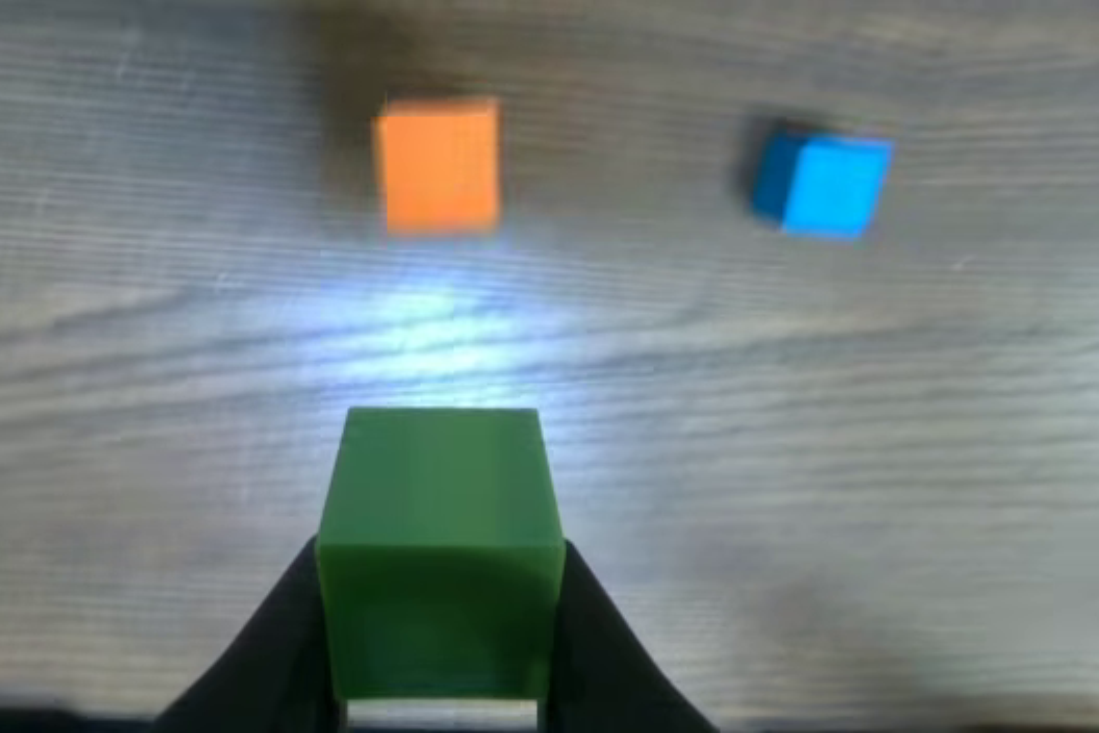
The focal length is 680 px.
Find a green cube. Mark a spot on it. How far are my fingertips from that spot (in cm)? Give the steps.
Where the fingertips would meet: pixel (452, 574), depth ≈ 9.9 cm
Green cube: pixel (442, 542), depth ≈ 7.4 cm
Ahead = object depth − fingertip depth = 7.4 − 9.9 = -2.5 cm
Right of the fingertips ≈ -0.1 cm
Down from the fingertips ≈ -1.1 cm
Total distance = √(ahead² + right² + down²) = √((-2.5)² + (-0.1)² + (-1.1)²) = 2.7 cm
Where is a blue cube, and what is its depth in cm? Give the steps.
Pixel: (821, 171)
Opposite edges: (816, 237), (827, 135)
Apparent size = √((827 − 816)² + (237 − 135)²) = 103 px
Physical size ≈ 3.0 cm
Depth = focal length × physical size / apparent size = 680 × 3.0 / 103 = 19.8 cm
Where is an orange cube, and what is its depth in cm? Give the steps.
Pixel: (438, 136)
Opposite edges: (380, 168), (496, 165)
Apparent size = √((496 − 380)² + (168 − 165)²) = 116 px
Physical size ≈ 3.0 cm
Depth = focal length × physical size / apparent size = 680 × 3.0 / 116 = 17.6 cm
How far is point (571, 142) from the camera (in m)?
0.225
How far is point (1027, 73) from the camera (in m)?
0.219
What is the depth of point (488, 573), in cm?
7.5
